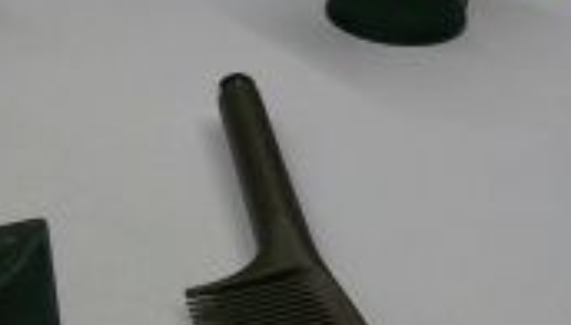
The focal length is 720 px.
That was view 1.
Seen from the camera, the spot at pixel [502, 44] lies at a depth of 403 mm.
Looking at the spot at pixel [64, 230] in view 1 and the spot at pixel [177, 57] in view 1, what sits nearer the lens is the spot at pixel [64, 230] in view 1.
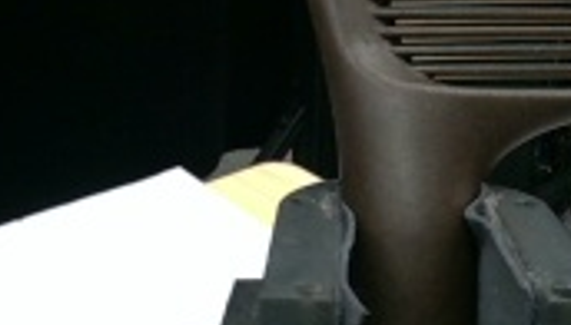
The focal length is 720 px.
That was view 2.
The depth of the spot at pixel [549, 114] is 94 mm.
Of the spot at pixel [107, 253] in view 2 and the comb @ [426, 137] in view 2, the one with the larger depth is the spot at pixel [107, 253] in view 2.
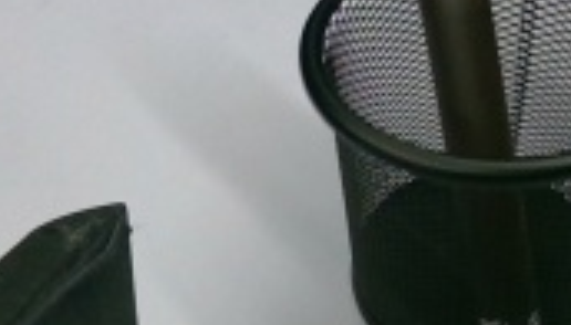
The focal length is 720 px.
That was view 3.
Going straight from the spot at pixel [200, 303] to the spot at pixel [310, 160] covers 73 mm.
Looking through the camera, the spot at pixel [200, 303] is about 247 mm away.
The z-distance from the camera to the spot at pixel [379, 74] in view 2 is 94 mm.
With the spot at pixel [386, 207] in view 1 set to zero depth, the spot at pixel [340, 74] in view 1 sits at 90 mm.
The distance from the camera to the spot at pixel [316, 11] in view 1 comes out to 431 mm.
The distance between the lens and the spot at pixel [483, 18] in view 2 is 97 mm.
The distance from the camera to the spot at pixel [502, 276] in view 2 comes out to 81 mm.
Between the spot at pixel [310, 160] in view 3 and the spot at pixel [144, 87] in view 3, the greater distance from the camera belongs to the spot at pixel [144, 87] in view 3.
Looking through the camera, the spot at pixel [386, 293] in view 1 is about 238 mm away.
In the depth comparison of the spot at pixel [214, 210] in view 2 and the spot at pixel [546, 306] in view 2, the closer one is the spot at pixel [546, 306] in view 2.
